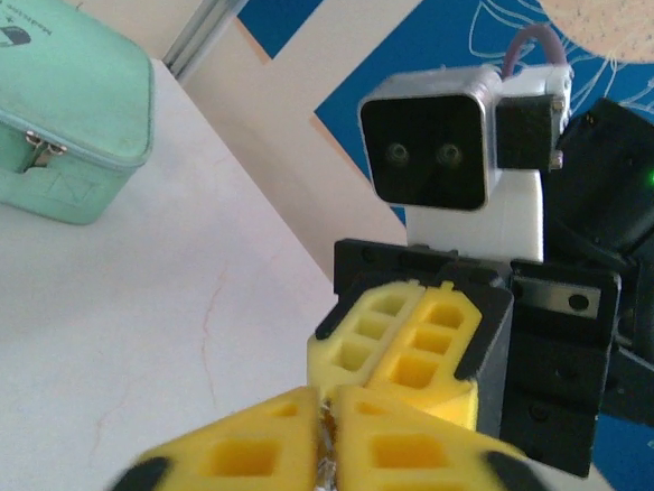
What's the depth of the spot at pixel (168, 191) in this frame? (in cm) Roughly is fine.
Close to 52 cm.

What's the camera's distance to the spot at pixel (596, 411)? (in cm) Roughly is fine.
That's 14 cm.

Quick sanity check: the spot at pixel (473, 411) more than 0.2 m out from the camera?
no

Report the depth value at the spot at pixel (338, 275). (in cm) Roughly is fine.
Looks like 18 cm.

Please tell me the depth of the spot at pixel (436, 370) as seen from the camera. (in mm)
Roughly 109 mm from the viewpoint.

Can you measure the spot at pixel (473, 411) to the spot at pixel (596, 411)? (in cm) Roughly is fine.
~7 cm

